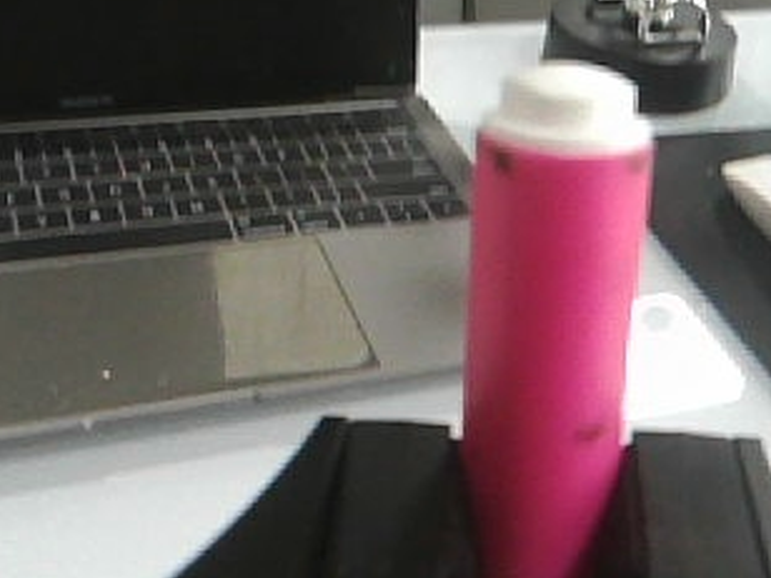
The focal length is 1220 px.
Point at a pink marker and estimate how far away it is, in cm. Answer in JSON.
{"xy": [564, 151], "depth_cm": 9.3}
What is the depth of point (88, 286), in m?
0.436
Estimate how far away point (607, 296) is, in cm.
9.8
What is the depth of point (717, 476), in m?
0.106
